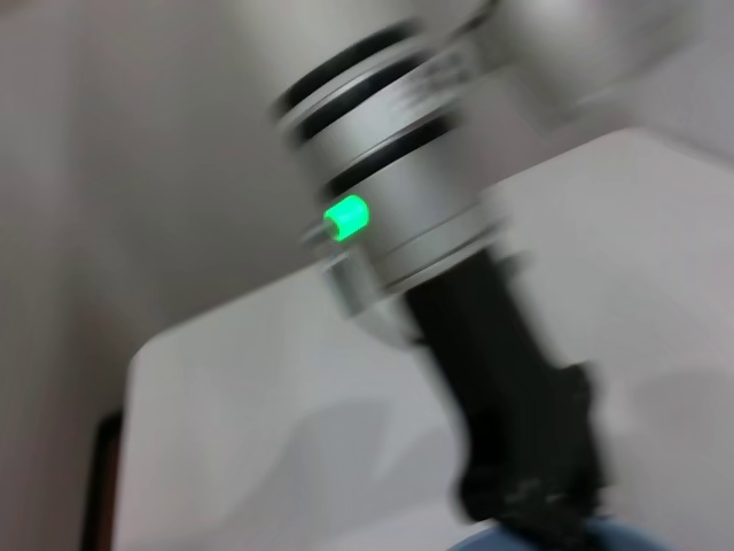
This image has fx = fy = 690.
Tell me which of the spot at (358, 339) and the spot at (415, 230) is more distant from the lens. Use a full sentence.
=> Of the two, the spot at (358, 339) and the spot at (415, 230), the farther is the spot at (358, 339).
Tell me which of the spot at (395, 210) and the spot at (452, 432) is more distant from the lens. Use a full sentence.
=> Of the two, the spot at (395, 210) and the spot at (452, 432), the farther is the spot at (452, 432).
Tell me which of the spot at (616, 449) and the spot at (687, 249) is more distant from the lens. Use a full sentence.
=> Of the two, the spot at (616, 449) and the spot at (687, 249), the farther is the spot at (687, 249).
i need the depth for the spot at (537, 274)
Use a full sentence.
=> The scene depth at the spot at (537, 274) is 601 millimeters.
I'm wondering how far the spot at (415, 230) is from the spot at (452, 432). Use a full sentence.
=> Taking depth into account, the spot at (452, 432) and the spot at (415, 230) are 238 millimeters apart.
